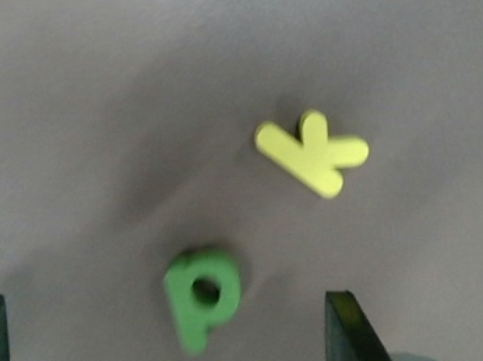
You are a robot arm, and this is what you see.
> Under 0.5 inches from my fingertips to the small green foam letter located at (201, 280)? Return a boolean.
False
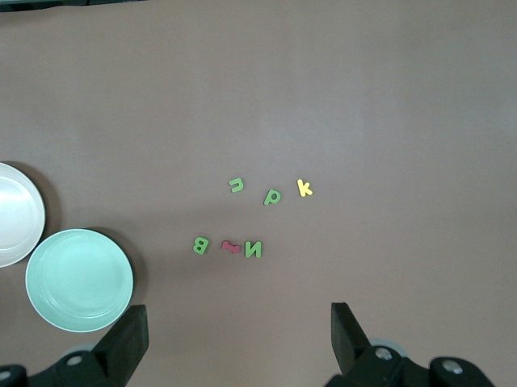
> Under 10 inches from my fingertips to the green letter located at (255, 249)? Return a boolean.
False
